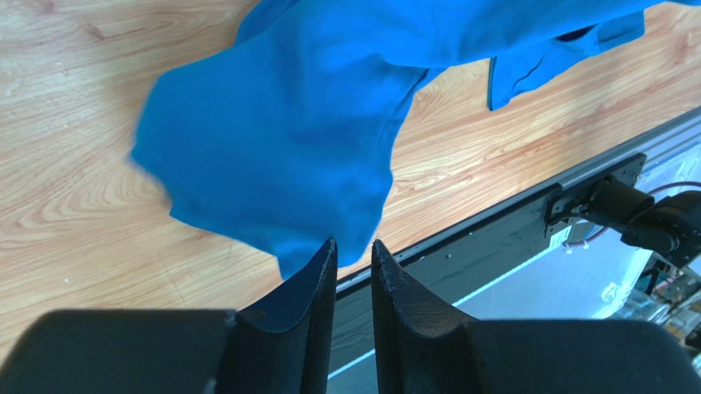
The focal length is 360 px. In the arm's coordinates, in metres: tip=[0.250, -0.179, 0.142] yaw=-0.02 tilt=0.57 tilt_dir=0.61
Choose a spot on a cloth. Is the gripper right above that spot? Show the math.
Cloth: pixel (280, 123)
Going straight down, the gripper lands at: (279, 152)
Gap right in the picture ≈ 0.005 m
Gap up in the picture ≈ 0.016 m
Picture right, in the arm's axes = (cos(yaw), sin(yaw)) = (cos(-0.02), sin(-0.02)) = (1.000, -0.020)
Picture up, in the arm's axes = (-sin(yaw), cos(yaw)) = (0.020, 1.000)
Move = gap right · picture right + gap up · picture up = 0.005 · (1.000, -0.020) + 0.016 · (0.020, 1.000) = (0.005, 0.016) m
New position = tip + move = (0.250, -0.179) + (0.005, 0.016) = (0.255, -0.163) m
Distance to move = √(0.005² + 0.016²) = 0.017 m
Lined up (within 0.02 m)? 0.017 < 0.02, so yes
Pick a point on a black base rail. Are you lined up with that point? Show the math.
Black base rail: pixel (511, 222)
Going straight down, the gripper lands at: (279, 152)
Gap right in the picture ≈ 0.302 m
Gap up in the picture ≈ -0.170 m
Picture right, in the arm's axes = (cos(yaw), sin(yaw)) = (cos(-0.02), sin(-0.02)) = (1.000, -0.020)
Picture up, in the arm's axes = (-sin(yaw), cos(yaw)) = (0.020, 1.000)
Move = gap right · picture right + gap up · picture up = 0.302 · (1.000, -0.020) + (-0.170) · (0.020, 1.000) = (0.299, -0.176) m
New position = tip + move = (0.250, -0.179) + (0.299, -0.176) = (0.549, -0.355) m
Distance to move = √(0.299² + (-0.176)²) = 0.347 m
Lined up (within 0.02 m)? 0.347 ≥ 0.02, so no
